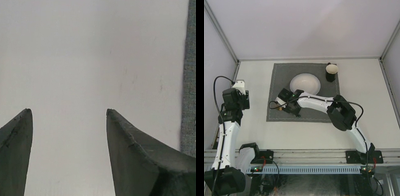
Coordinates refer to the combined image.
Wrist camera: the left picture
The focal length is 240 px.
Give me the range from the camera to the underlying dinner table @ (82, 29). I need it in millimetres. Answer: 325 mm.
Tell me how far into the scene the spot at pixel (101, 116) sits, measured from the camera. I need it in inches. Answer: The spot at pixel (101, 116) sits about 12.6 in away.
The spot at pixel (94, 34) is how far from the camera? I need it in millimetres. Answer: 323 mm, roughly.
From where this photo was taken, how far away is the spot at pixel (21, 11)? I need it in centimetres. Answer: The depth is 33.7 cm.
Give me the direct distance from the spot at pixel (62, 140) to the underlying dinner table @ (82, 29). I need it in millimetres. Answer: Straight line: 153 mm.
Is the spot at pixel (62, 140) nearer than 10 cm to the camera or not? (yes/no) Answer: no
